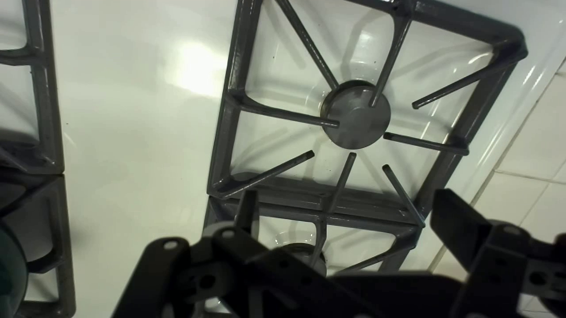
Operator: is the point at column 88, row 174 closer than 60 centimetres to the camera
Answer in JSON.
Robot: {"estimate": true}
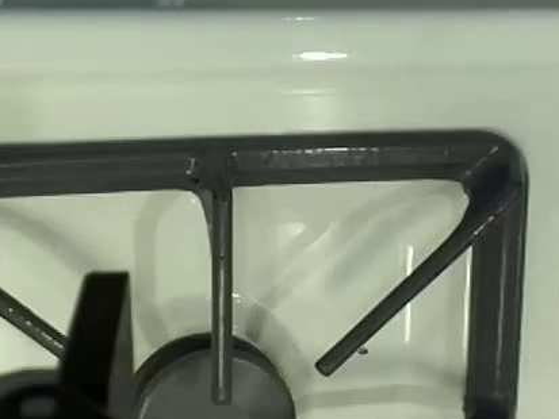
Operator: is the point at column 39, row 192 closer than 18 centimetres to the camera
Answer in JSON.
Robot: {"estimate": false}
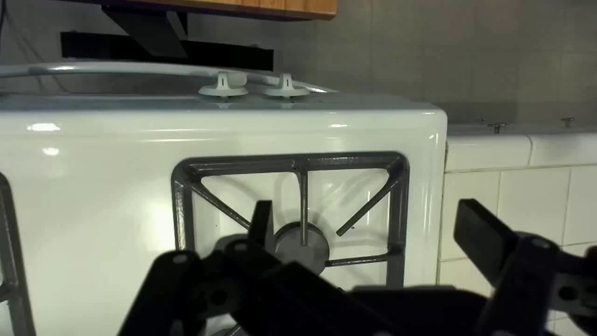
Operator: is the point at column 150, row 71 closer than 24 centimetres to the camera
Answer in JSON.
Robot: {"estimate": false}
